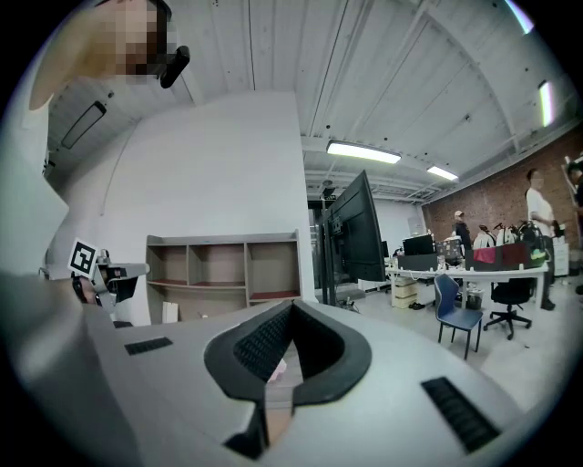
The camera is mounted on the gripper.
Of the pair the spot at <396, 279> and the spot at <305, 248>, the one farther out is the spot at <396, 279>.
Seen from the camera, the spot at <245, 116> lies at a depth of 93.7 cm.
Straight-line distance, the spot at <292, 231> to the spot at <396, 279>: 263.6 cm.
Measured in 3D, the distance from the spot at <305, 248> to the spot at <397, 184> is 359.5 cm.
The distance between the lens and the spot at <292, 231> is 80.4 cm.
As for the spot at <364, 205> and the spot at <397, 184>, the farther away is the spot at <397, 184>.
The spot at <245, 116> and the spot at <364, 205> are 119.7 cm apart.
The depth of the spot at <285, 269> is 75.8 cm.
